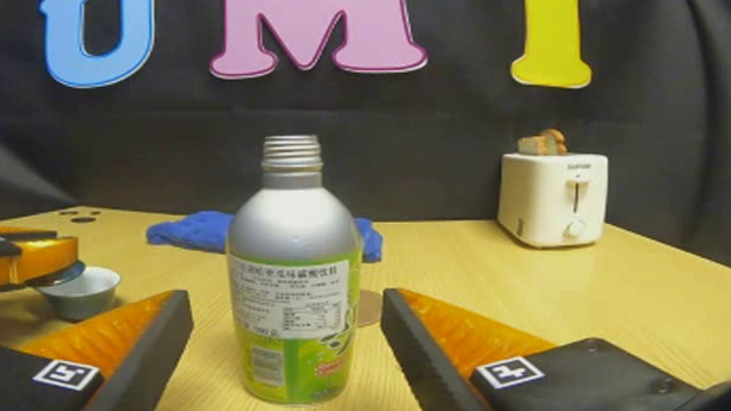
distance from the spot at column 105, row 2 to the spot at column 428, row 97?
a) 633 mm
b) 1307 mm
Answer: a) 633 mm
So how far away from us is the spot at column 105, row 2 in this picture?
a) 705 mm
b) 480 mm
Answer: b) 480 mm
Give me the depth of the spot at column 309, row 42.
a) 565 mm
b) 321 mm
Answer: a) 565 mm
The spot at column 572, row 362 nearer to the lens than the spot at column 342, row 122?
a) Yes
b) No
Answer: a) Yes
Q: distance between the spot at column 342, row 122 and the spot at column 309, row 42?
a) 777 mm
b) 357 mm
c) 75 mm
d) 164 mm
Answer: d) 164 mm
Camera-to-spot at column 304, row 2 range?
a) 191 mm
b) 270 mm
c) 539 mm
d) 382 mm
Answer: c) 539 mm
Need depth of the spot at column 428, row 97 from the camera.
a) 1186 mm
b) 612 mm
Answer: b) 612 mm
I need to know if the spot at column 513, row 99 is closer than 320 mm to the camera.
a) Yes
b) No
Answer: b) No
